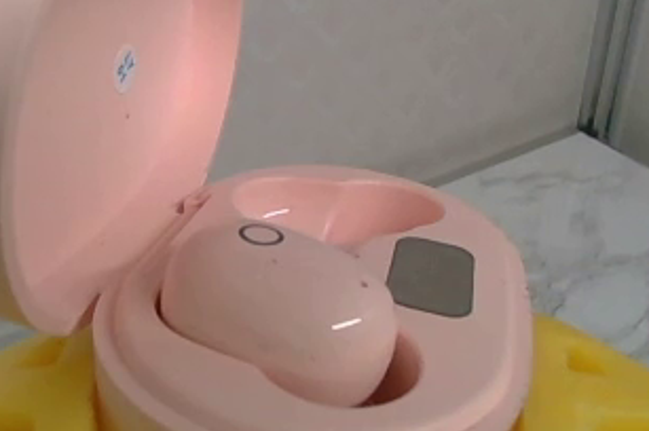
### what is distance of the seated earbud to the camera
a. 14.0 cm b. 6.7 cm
b. 6.7 cm

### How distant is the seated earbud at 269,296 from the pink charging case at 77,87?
2.9 cm.

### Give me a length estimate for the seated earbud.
2.0 cm.

